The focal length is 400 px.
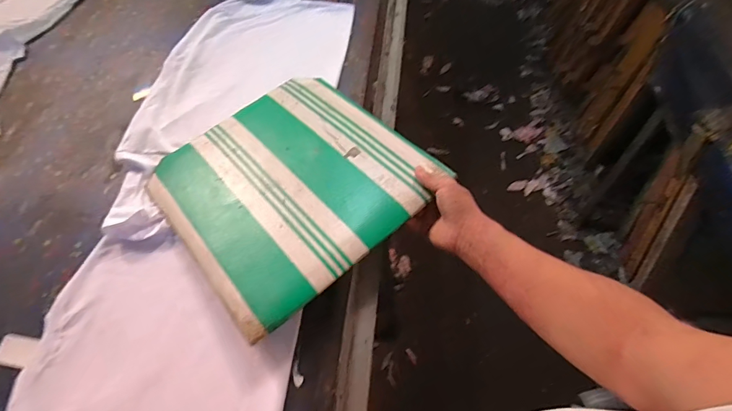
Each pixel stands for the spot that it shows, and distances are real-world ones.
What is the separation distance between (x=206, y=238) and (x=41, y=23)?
830 mm

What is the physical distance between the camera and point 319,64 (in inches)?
33.87

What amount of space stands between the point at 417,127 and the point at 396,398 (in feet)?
4.049

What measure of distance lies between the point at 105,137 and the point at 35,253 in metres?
0.244

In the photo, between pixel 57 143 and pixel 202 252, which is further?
pixel 57 143

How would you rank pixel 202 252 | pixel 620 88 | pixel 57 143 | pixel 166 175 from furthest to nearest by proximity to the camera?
pixel 620 88 > pixel 57 143 > pixel 166 175 > pixel 202 252

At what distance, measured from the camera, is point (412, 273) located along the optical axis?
1.545m

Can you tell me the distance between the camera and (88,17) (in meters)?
0.992

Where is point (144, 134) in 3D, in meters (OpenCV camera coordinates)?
(-0.414, -0.134, 0.756)

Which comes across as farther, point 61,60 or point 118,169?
point 61,60

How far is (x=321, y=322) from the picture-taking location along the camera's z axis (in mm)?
578

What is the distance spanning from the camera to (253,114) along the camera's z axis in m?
0.763

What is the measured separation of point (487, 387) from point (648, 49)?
3.711ft

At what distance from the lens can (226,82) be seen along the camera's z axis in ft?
2.795

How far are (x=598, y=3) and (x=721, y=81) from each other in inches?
27.58

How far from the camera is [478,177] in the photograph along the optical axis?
1914 mm

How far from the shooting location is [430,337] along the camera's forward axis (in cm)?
144.7

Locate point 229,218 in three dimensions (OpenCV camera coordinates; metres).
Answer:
(-0.210, 0.020, 0.624)

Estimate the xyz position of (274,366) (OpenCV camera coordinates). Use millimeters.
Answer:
(-125, 220, 552)

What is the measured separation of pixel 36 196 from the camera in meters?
0.729

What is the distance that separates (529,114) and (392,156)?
1.460 meters

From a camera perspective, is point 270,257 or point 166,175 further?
point 166,175

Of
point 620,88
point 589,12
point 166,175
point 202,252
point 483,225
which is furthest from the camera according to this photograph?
point 589,12
